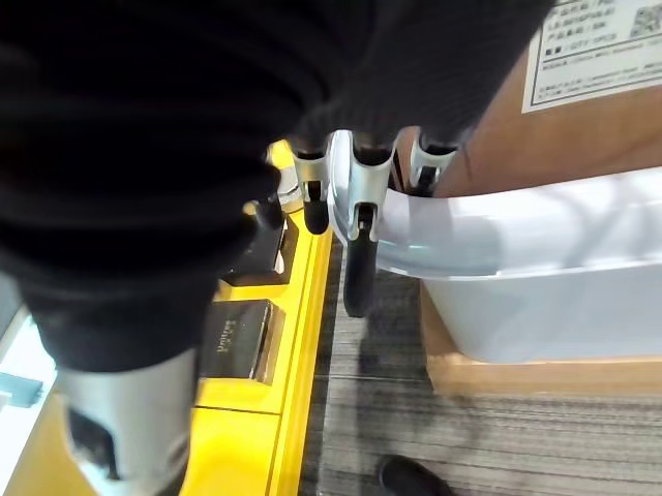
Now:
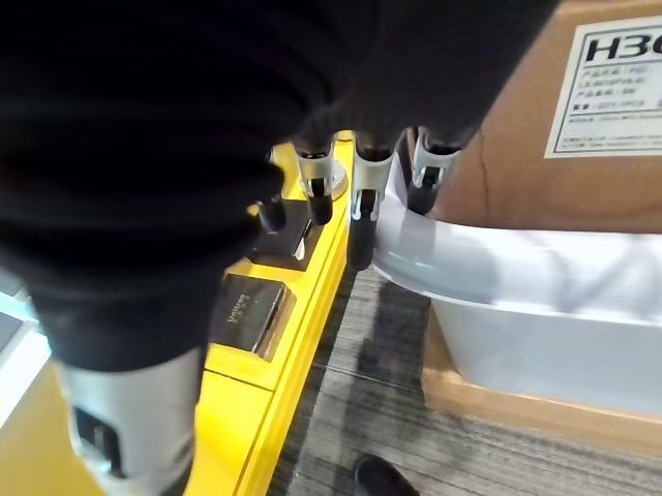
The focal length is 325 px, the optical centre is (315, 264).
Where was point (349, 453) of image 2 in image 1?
[369, 458]
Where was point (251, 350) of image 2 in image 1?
[249, 377]
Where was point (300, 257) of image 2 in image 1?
[280, 271]
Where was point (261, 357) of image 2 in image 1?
[260, 381]
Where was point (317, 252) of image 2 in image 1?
[296, 262]
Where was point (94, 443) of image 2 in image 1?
on the gripper
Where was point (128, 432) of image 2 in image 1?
on the gripper
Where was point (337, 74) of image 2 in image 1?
on the gripper
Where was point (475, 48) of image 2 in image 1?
on the gripper
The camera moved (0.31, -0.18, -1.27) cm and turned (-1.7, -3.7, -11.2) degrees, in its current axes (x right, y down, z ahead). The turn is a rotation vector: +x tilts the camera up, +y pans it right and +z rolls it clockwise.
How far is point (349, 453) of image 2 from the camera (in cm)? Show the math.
Same point in image 1: (369, 458)
Lens distortion: small
Corrected for the turn = (369, 458) rotated by (1.7, 3.7, 11.2) degrees = (352, 456)
Disparity in x = 352 - 349 = 3 px, too small to triangulate
Estimated depth ≈ 57.6 cm
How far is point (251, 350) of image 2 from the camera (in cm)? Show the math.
Same point in image 1: (249, 377)
Lens distortion: small
Corrected for the turn = (249, 377) rotated by (1.7, 3.7, 11.2) degrees = (252, 352)
Disparity in y = 352 - 350 = 2 px, too small to triangulate
Estimated depth ≈ 40.1 cm
